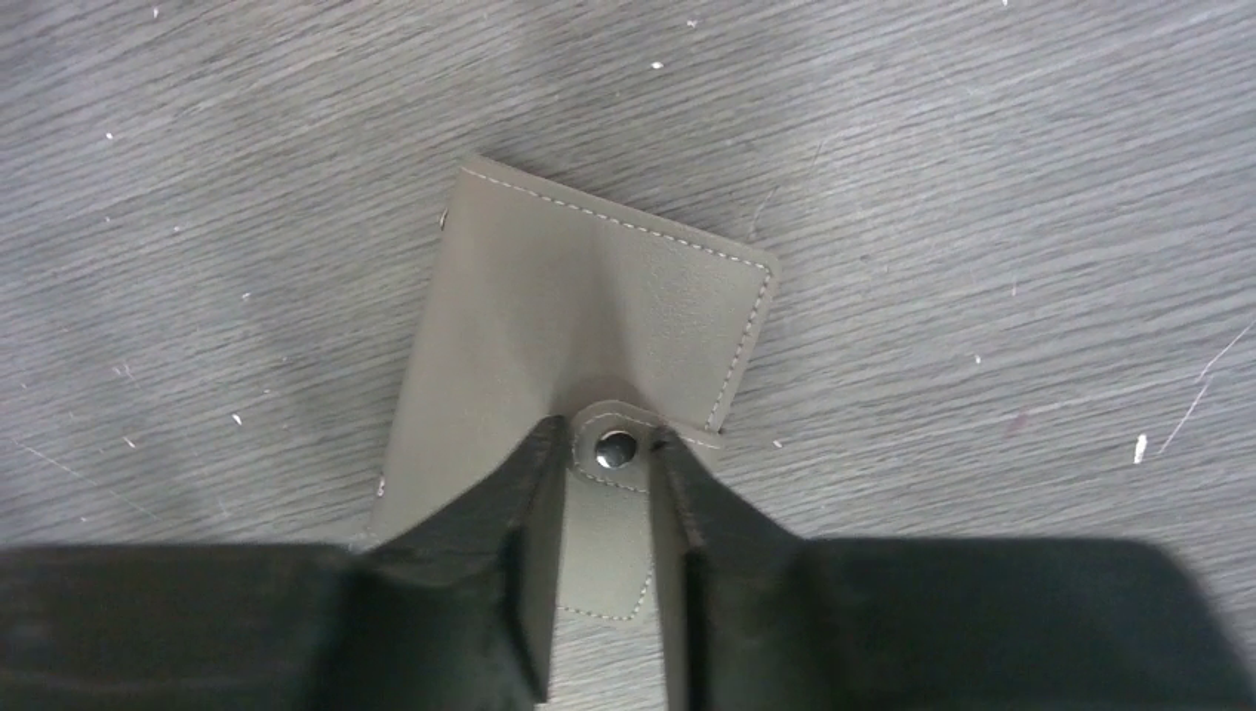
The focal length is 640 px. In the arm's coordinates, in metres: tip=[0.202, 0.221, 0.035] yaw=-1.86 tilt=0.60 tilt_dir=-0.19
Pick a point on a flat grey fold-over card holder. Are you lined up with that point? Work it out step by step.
Flat grey fold-over card holder: pixel (593, 320)
Where the gripper would land if it went straight down: (607, 441)
Offset right in the image ≈ -0.003 m
Offset up in the image ≈ 0.027 m
Image right, in the arm's axes = (cos(yaw), sin(yaw)) = (cos(-1.86), sin(-1.86)) = (-0.285, -0.958)
Image up, in the arm's axes = (-sin(yaw), cos(yaw)) = (0.958, -0.285)
Move = offset right * image right + offset up * image up = -0.003 * (-0.285, -0.958) + 0.027 * (0.958, -0.285) = (0.027, -0.005) m
New position = tip + move = (0.202, 0.221) + (0.027, -0.005) = (0.229, 0.216) m
Distance to move = sqrt(0.027^2 + (-0.005)^2) = 0.027 m
Lined up (within 0.02 m)? 0.027 >= 0.02, so no
